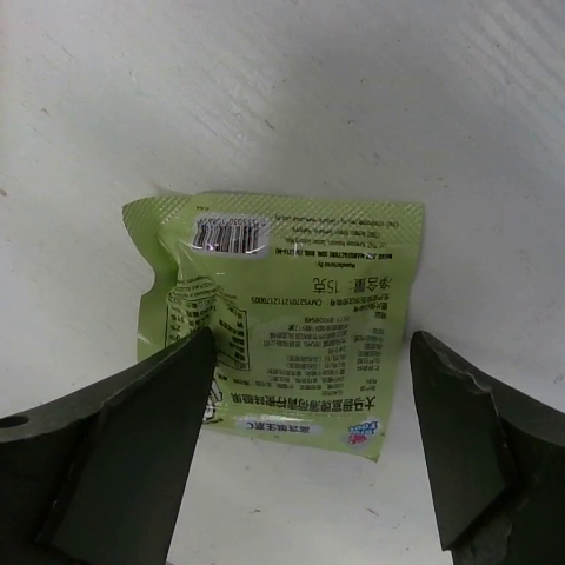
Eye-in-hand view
### Determine the distance from the pale green packet at (284, 312) to the table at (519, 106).
About 82 mm

### I'm about to grab the pale green packet. How wide is it?
About 84 mm

### Between the pale green packet and the table, which is further from where the shot was taken?
The pale green packet

